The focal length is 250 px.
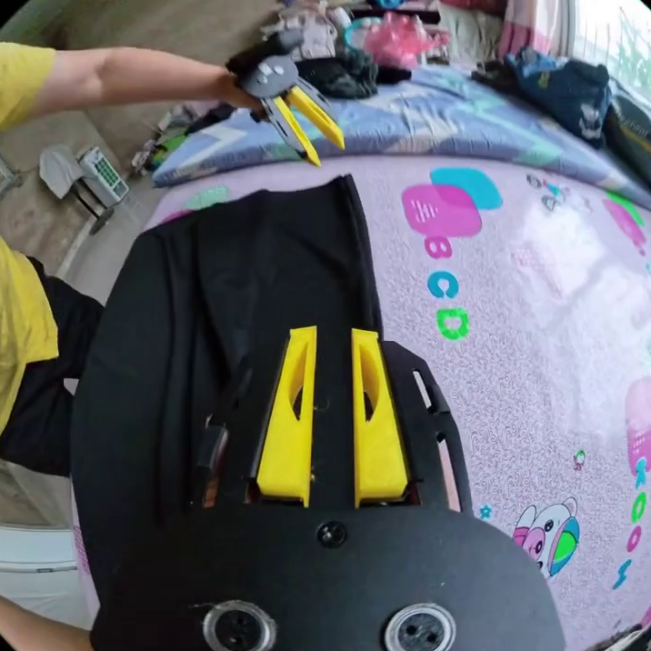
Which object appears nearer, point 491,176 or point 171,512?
point 171,512

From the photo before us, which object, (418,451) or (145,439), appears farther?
(145,439)

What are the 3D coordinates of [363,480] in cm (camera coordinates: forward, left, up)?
(5.9, -1.0, -4.0)

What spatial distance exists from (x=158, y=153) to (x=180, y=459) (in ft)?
12.738

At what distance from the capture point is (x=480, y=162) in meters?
0.442

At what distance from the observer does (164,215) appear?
52.5 centimetres

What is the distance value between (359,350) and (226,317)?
0.277 m

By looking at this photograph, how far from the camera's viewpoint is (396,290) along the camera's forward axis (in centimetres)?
33.9

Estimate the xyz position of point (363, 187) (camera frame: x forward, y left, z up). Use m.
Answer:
(0.444, -0.071, 0.261)

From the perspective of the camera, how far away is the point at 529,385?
0.821 feet

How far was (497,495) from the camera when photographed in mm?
205

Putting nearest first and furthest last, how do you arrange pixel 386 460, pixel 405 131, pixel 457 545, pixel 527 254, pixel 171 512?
pixel 457 545
pixel 386 460
pixel 171 512
pixel 527 254
pixel 405 131

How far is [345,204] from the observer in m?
0.410

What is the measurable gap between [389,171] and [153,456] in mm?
631

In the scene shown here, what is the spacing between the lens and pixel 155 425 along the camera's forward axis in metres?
0.284

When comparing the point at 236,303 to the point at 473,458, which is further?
the point at 236,303

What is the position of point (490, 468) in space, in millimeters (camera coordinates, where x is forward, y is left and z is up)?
(221, -183, -157)

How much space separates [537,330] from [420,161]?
0.412 meters

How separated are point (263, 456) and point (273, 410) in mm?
16

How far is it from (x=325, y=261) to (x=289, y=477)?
327 millimetres

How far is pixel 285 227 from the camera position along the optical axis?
403 mm

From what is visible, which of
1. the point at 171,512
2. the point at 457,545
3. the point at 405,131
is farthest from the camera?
the point at 405,131

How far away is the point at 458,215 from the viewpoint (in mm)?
381
